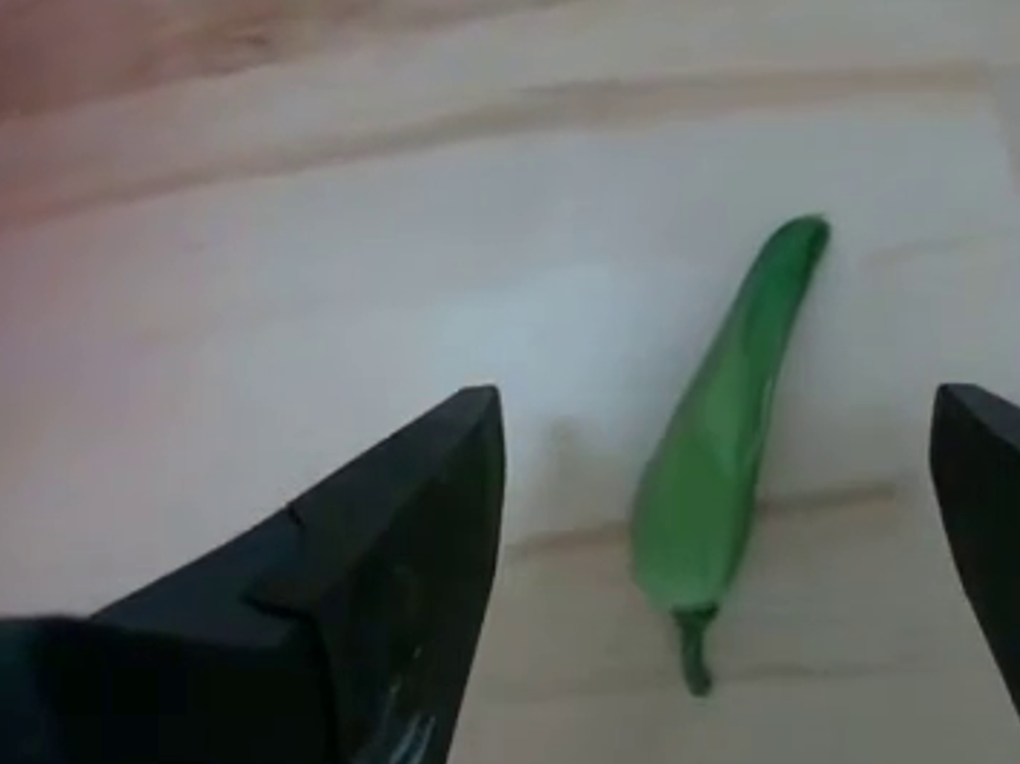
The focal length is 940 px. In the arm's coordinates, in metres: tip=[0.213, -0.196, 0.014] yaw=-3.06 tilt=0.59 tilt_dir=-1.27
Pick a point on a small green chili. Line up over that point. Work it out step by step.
Small green chili: pixel (750, 335)
Going straight down, the gripper lands at: (726, 434)
Error right in the image ≈ 0.003 m
Error up in the image ≈ 0.013 m
Image right, in the arm's axes = (cos(yaw), sin(yaw)) = (cos(-3.06), sin(-3.06)) = (-0.997, -0.082)
Image up, in the arm's axes = (-sin(yaw), cos(yaw)) = (0.082, -0.997)
Move = error right × image right + error up × image up = 0.003 × (-0.997, -0.082) + 0.013 × (0.082, -0.997) = (-0.002, -0.013) m
New position = tip + move = (0.213, -0.196) + (-0.002, -0.013) = (0.211, -0.209) m
Distance to move = √((-0.002)² + (-0.013)²) = 0.013 m
Lined up already (within 0.02 m)? 0.013 < 0.02, so yes
